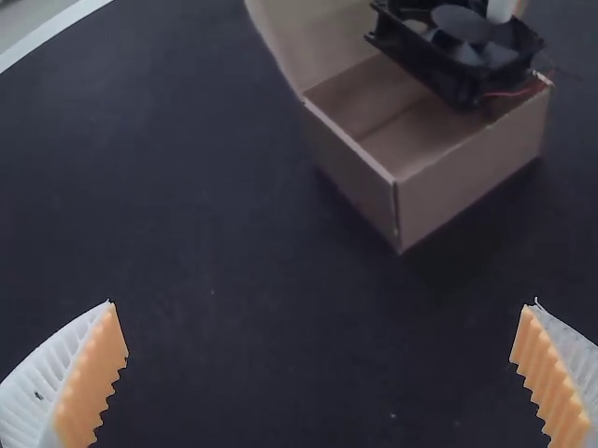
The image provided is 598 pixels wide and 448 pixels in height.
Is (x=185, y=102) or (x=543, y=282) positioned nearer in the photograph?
(x=543, y=282)

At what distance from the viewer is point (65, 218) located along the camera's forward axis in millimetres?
499

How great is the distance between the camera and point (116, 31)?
2.381 feet

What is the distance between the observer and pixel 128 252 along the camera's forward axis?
45.7cm

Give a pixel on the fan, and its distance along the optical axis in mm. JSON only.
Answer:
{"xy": [458, 48], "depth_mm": 316}

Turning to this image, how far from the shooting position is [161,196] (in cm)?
48.9

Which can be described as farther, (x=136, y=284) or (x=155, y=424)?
(x=136, y=284)

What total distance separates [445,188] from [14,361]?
43.1 cm

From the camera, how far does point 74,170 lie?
1.779ft

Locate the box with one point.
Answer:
(420,159)

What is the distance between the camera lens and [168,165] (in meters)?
0.51

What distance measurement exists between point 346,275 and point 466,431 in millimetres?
157

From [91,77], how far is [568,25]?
67.6 cm

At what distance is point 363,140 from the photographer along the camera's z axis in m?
0.48

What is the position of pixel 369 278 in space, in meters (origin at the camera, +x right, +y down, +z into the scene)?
(0.037, 0.035, 0.401)

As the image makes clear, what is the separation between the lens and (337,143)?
15.10 inches

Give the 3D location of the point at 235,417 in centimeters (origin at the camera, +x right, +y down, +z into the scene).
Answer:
(-6.4, 13.6, 35.4)

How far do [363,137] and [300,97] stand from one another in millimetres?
100

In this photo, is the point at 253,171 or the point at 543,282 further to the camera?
the point at 253,171
